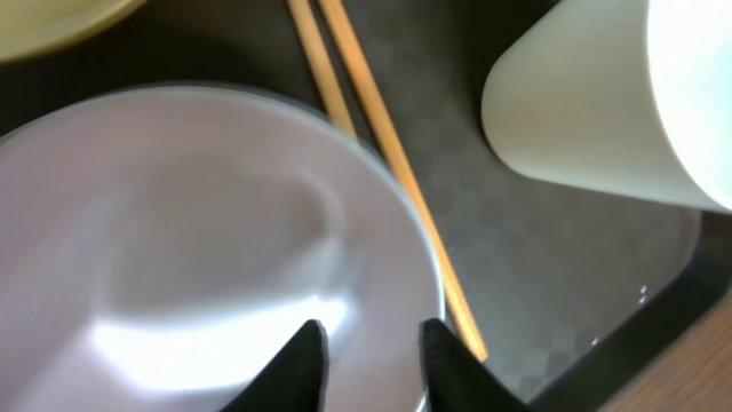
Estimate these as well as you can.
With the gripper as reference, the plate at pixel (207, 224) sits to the left.
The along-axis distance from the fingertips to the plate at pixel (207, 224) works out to 39 millimetres.
